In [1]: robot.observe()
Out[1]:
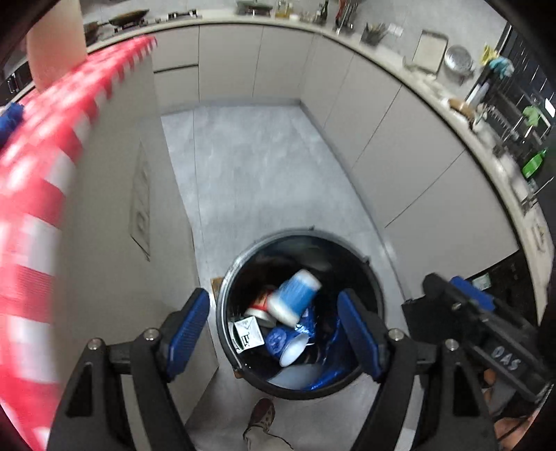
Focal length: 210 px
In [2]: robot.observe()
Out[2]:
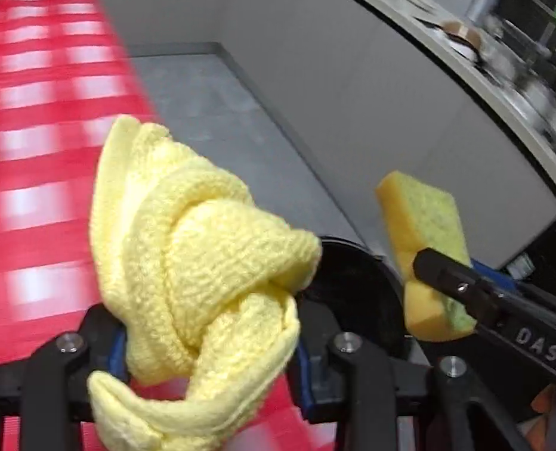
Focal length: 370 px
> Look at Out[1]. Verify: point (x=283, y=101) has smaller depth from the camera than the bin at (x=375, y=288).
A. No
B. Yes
A
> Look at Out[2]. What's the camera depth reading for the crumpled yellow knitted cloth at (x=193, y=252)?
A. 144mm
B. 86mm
B
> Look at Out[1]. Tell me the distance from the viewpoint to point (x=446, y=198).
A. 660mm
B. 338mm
A
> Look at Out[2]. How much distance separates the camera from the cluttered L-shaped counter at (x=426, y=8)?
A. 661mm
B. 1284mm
B
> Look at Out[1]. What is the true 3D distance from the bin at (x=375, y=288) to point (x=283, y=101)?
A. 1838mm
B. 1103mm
A
